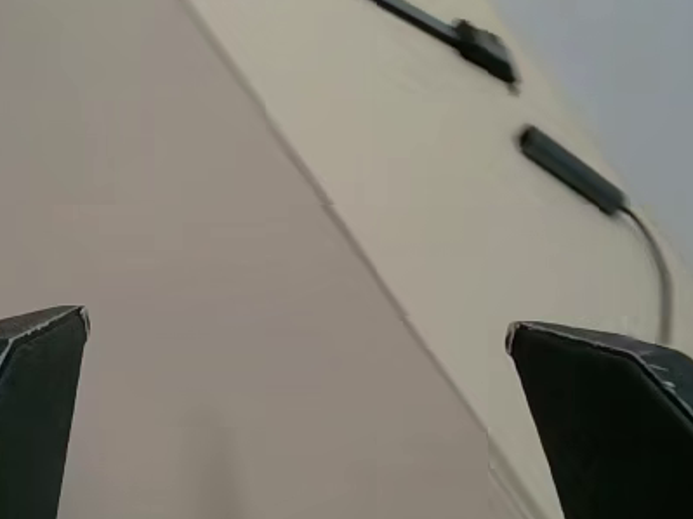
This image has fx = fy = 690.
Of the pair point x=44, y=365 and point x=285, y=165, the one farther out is point x=285, y=165.
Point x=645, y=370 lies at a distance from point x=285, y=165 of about 28.3 centimeters.
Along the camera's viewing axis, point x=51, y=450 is 7.9 centimeters out.
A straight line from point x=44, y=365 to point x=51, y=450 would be 1.1 centimeters long.
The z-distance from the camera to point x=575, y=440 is 8.9 centimeters.
